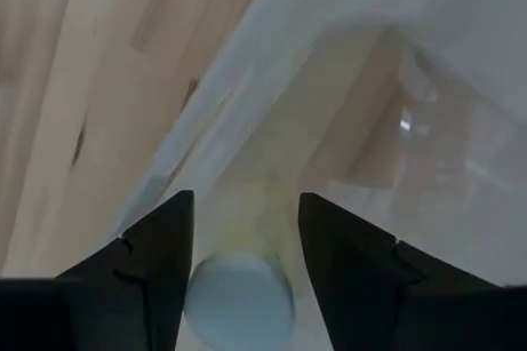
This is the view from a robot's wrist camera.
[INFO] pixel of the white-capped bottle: column 239, row 296
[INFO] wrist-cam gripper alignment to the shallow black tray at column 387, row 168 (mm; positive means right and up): not found
